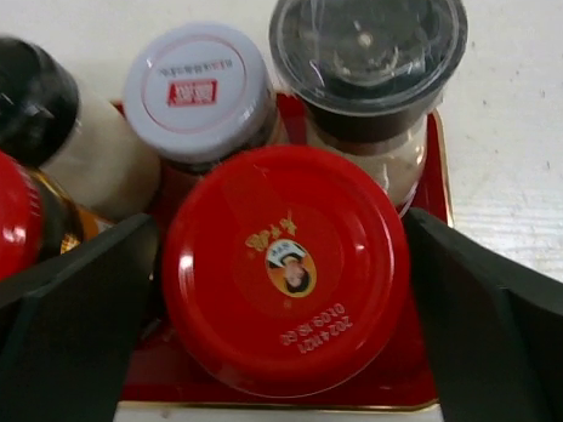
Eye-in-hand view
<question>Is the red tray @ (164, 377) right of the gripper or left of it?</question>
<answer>The red tray? left.</answer>
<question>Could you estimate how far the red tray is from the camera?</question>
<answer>Close to 24.6 centimetres.</answer>
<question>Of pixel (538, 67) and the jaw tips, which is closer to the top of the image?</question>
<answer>Pixel (538, 67) is nearer the top of the image than the jaw tips.</answer>
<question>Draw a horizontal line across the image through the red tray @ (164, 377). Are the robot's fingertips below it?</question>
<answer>No.</answer>
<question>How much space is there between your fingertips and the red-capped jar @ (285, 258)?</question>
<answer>3.2 centimetres away.</answer>
